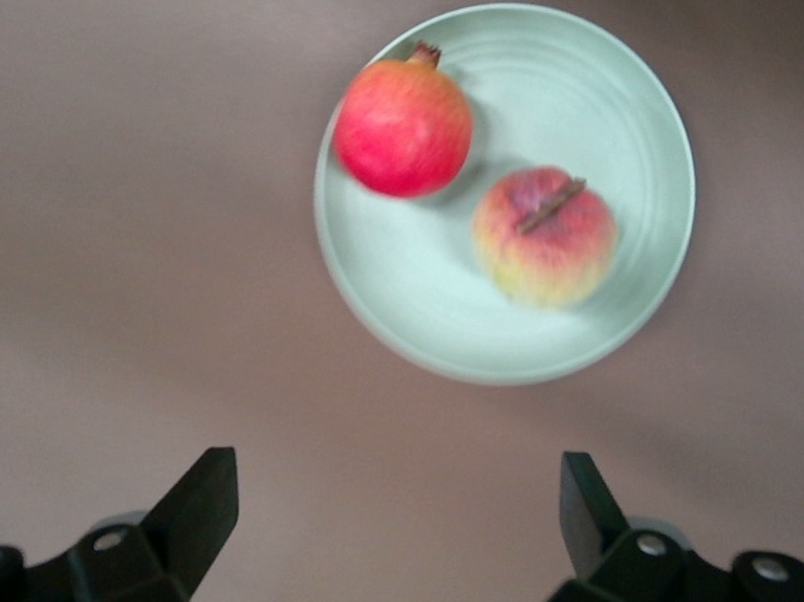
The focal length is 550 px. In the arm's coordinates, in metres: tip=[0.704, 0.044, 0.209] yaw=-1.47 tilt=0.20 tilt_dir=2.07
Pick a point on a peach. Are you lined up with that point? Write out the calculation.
Peach: pixel (541, 229)
Spot straight below the gripper: (476, 294)
Error right in the image ≈ 0.041 m
Error up in the image ≈ 0.051 m
Image right, in the arm's axes = (cos(yaw), sin(yaw)) = (cos(-1.47), sin(-1.47)) = (0.101, -0.995)
Image up, in the arm's axes = (-sin(yaw), cos(yaw)) = (0.995, 0.101)
Move = error right × image right + error up × image up = 0.041 × (0.101, -0.995) + 0.051 × (0.995, 0.101) = (0.055, -0.036) m
New position = tip + move = (0.704, 0.044) + (0.055, -0.036) = (0.759, 0.008) m
Length of the move = √(0.055² + (-0.036)²) = 0.066 m
Lined up (within 0.02 m)? 0.066 ≥ 0.02, so no
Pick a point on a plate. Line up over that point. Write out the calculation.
Plate: pixel (560, 94)
Spot straight below the gripper: (476, 294)
Error right in the image ≈ 0.051 m
Error up in the image ≈ 0.127 m
Image right, in the arm's axes = (cos(yaw), sin(yaw)) = (cos(-1.47), sin(-1.47)) = (0.101, -0.995)
Image up, in the arm's axes = (-sin(yaw), cos(yaw)) = (0.995, 0.101)
Move = error right × image right + error up × image up = 0.051 × (0.101, -0.995) + 0.127 × (0.995, 0.101) = (0.132, -0.038) m
New position = tip + move = (0.704, 0.044) + (0.132, -0.038) = (0.836, 0.006) m
Length of the move = √(0.132² + (-0.038)²) = 0.137 m
Lined up already (within 0.02 m)? 0.137 ≥ 0.02, so no
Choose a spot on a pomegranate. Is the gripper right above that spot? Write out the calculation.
Pomegranate: pixel (402, 125)
Spot straight below the gripper: (476, 294)
Error right in the image ≈ -0.031 m
Error up in the image ≈ 0.107 m
Image right, in the arm's axes = (cos(yaw), sin(yaw)) = (cos(-1.47), sin(-1.47)) = (0.101, -0.995)
Image up, in the arm's axes = (-sin(yaw), cos(yaw)) = (0.995, 0.101)
Move = error right × image right + error up × image up = -0.031 × (0.101, -0.995) + 0.107 × (0.995, 0.101) = (0.103, 0.042) m
New position = tip + move = (0.704, 0.044) + (0.103, 0.042) = (0.807, 0.086) m
Length of the move = √(0.103² + 0.042²) = 0.111 m
Lined up (within 0.02 m)? 0.111 ≥ 0.02, so no
